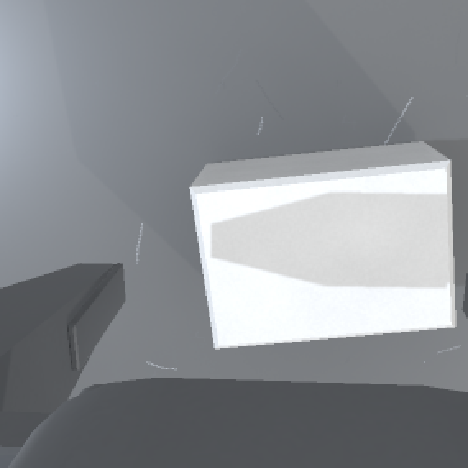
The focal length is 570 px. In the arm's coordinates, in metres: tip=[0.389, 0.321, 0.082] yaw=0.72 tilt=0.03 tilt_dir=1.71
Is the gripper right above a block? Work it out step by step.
Block: pixel (327, 243)
Where the gripper would land: (292, 246)
Error right in the picture ≈ 0.008 m
Error up in the picture ≈ 0.001 m
Picture right, in the arm's axes = (cos(yaw), sin(yaw)) = (cos(0.72), sin(0.72)) = (0.752, 0.659)
Picture up, in the arm's axes = (-sin(yaw), cos(yaw)) = (-0.659, 0.752)
Move = error right × picture right + error up × picture up = 0.008 × (0.752, 0.659) + 0.001 × (-0.659, 0.752) = (0.005, 0.006) m
Target = tip + move = (0.389, 0.321) + (0.005, 0.006) = (0.394, 0.327) m
Length of the move = √(0.005² + 0.006²) = 0.008 m
Lined up (within 0.02 m)? 0.008 < 0.02, so yes
